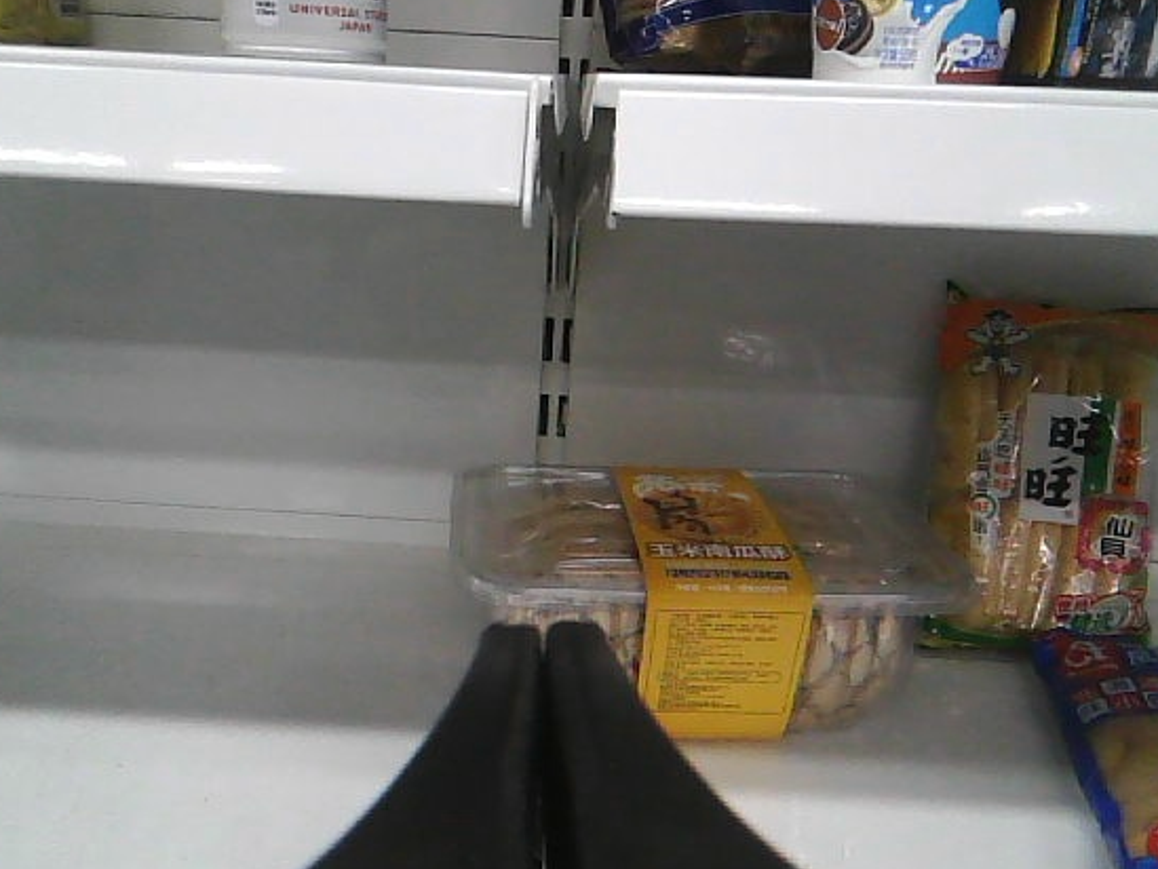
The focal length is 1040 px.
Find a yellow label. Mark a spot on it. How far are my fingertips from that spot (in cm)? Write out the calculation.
Where the fingertips would meet: pixel (543, 700), depth ≈ 12.0 cm
Yellow label: pixel (711, 602), depth ≈ 44.6 cm
Ahead = object depth − fingertip depth = 44.6 − 12.0 = 32.6 cm
Right of the fingertips ≈ 7.2 cm
Down from the fingertips ≈ 3.9 cm
Total distance = √(ahead² + right² + down²) = √(32.6² + 7.2² + 3.9²) = 33.6 cm
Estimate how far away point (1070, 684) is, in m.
0.513
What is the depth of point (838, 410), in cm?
64.0
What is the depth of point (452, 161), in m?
0.257
